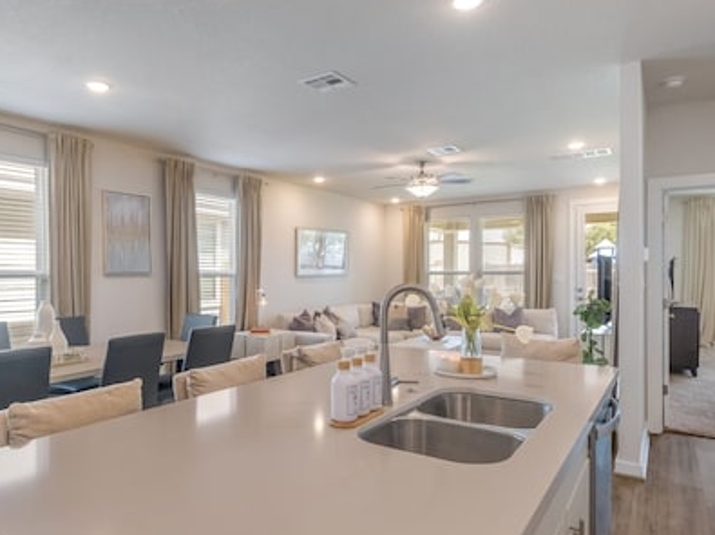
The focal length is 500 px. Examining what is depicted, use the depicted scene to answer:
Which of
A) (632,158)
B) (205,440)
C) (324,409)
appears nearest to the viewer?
(205,440)

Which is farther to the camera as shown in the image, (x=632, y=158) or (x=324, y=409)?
(x=632, y=158)

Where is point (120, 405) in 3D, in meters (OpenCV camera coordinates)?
(-0.77, 0.45, 1.58)

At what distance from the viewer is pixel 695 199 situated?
8.89 metres

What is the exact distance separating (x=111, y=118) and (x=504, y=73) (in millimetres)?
3206

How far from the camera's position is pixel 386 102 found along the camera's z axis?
13.1 feet

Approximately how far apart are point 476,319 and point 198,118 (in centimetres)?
324

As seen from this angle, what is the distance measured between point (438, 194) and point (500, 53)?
5356 mm

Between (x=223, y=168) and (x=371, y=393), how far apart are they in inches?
203

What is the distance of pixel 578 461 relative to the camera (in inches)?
58.7

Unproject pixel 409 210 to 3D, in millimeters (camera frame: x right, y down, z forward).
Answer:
(933, -1035, 9281)

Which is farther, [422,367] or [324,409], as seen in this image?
[422,367]

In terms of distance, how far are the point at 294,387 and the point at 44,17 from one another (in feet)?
7.75

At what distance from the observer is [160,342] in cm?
319

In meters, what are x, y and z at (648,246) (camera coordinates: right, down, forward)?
(2.22, -0.15, 4.00)

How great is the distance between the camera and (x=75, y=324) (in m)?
4.05

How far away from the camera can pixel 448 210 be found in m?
9.00

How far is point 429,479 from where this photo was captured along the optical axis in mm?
1054

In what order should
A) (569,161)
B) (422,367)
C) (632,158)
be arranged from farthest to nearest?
(569,161) → (632,158) → (422,367)

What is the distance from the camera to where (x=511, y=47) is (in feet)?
10.2

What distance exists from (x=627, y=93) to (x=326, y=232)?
5087 millimetres

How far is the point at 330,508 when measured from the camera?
0.91 meters

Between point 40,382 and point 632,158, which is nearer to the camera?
point 40,382
